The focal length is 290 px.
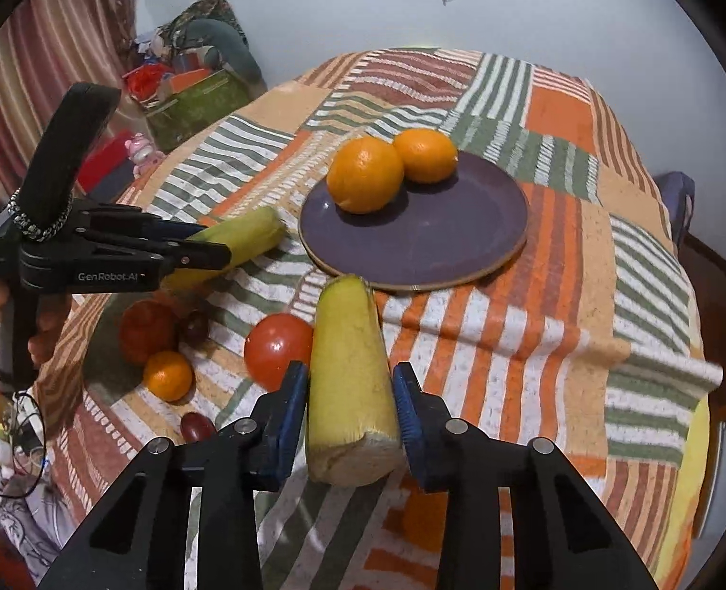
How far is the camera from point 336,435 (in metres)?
0.087

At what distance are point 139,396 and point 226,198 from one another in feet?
0.813

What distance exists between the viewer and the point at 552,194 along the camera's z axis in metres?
0.243

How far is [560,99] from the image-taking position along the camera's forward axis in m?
0.333

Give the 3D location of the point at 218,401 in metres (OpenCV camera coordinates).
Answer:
(-0.086, 0.064, 0.153)

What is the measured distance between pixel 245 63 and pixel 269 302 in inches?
61.77

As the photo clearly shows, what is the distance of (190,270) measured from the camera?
0.176 meters

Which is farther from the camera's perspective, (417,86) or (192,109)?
(192,109)

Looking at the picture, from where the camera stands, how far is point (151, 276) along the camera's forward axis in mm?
120

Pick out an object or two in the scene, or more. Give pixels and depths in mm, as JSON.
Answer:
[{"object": "green box", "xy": [199, 103], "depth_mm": 1047}, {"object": "striped patchwork cloth", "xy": [547, 318], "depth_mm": 147}, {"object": "red tomato", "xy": [277, 349], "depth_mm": 142}, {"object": "dark purple plate", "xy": [428, 232], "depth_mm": 220}, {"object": "red fruit", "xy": [146, 332], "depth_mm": 157}]

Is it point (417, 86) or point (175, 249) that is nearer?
point (175, 249)

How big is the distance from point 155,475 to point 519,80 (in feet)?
2.079

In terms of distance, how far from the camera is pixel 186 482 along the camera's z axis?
0.058m

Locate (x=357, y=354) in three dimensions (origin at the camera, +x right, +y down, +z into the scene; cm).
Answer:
(-0.2, 2.3, 11.3)

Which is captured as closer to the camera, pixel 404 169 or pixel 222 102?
pixel 404 169

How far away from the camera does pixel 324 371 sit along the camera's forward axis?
0.361 feet

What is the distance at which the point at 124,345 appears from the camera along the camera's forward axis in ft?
0.500

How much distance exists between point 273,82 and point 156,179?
1366 millimetres
